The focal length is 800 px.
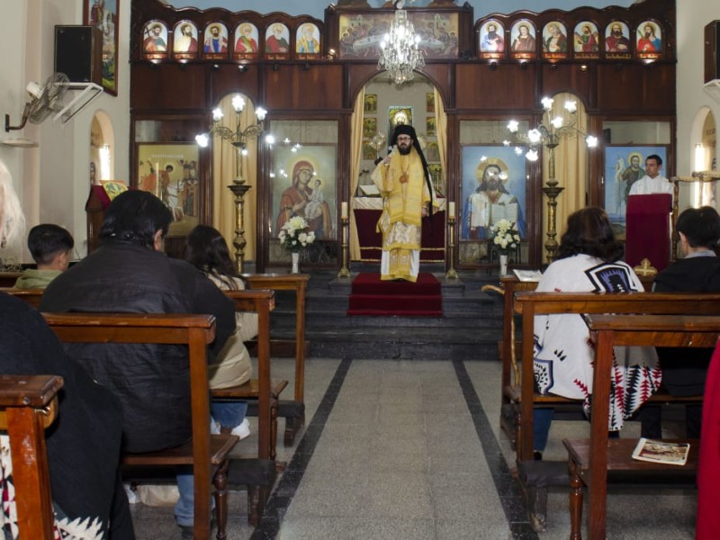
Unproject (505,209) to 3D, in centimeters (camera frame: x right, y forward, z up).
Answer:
(255, 1404, 106)

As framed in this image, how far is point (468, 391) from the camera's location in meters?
7.14

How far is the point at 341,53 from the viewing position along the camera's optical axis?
14029 millimetres

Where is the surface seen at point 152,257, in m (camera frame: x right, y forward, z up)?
(-0.81, 3.14, 0.05)

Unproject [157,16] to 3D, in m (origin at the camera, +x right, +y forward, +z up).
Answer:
(-3.58, 14.16, 4.49)

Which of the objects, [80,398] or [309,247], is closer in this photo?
[80,398]

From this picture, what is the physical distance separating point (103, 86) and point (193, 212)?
3154 mm

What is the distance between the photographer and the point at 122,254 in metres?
3.11

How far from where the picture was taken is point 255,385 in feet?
14.6

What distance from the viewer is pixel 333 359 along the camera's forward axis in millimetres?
8959

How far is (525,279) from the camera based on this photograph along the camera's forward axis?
5.86 metres

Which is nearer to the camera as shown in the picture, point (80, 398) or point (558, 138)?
point (80, 398)

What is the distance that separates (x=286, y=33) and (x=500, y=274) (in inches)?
223

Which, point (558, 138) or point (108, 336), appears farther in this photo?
point (558, 138)

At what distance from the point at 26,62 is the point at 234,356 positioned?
307 inches

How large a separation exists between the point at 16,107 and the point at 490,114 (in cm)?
768

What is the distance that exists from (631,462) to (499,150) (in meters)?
11.3

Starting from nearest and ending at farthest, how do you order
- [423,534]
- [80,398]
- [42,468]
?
[42,468] < [80,398] < [423,534]

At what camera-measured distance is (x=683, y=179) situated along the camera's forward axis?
411 inches

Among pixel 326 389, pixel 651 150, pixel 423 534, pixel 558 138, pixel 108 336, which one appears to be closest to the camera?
pixel 108 336

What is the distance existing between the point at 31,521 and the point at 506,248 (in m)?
11.3

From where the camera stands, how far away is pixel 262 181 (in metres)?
14.3

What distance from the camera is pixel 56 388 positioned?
1.58m
